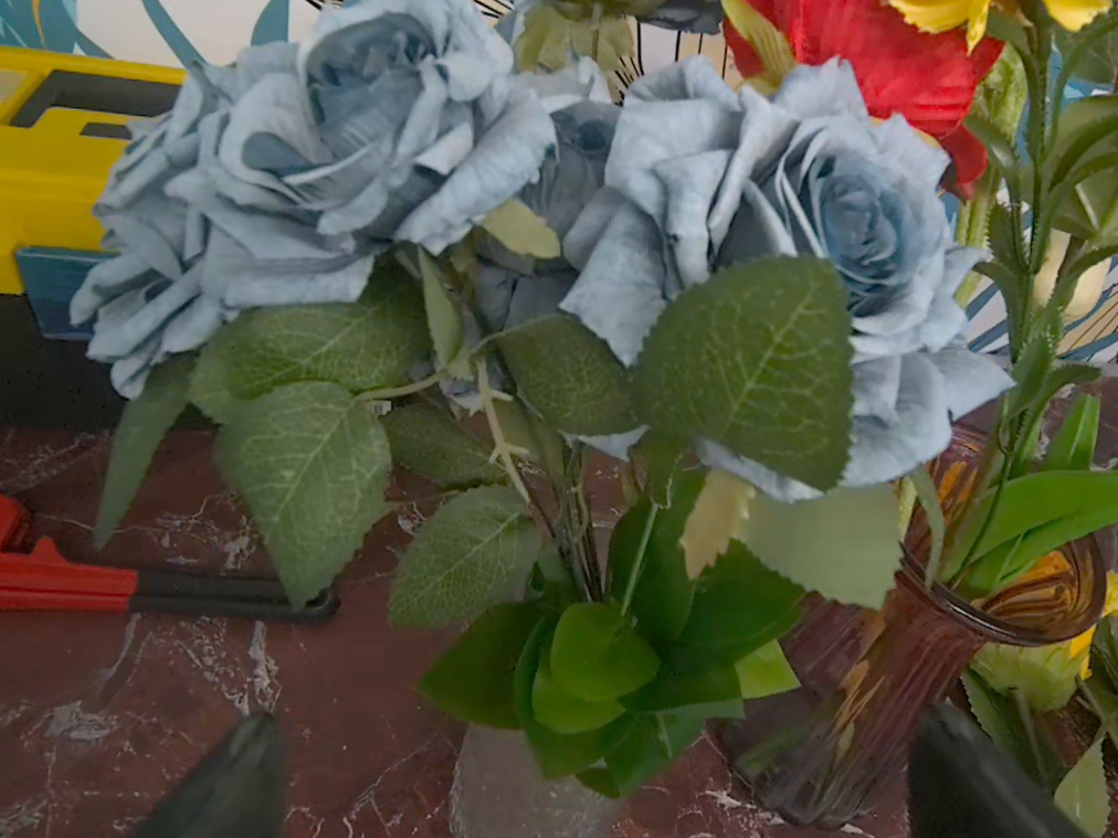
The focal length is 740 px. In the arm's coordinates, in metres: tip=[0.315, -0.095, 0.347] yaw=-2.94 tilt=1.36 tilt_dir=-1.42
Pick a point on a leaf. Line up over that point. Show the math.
Leaf: pixel (301, 448)
Going straight down, the gripper lands: below the image
Offset right in the image ≈ -0.056 m
Offset up in the image ≈ 0.064 m
Image right, in the arm's axes = (cos(yaw), sin(yaw)) = (cos(-2.94), sin(-2.94)) = (-0.980, -0.200)
Image up, in the arm's axes = (-sin(yaw), cos(yaw)) = (0.200, -0.980)
Move = offset right × image right + offset up × image up = -0.056 × (-0.980, -0.200) + 0.064 × (0.200, -0.980) = (0.068, -0.052) m
Goal = tip + move = (0.315, -0.095) + (0.068, -0.052) = (0.383, -0.147) m
Distance to move = √(0.068² + (-0.052)²) = 0.086 m
Lined up before the move (within 0.02 m)? 0.086 ≥ 0.02, so no
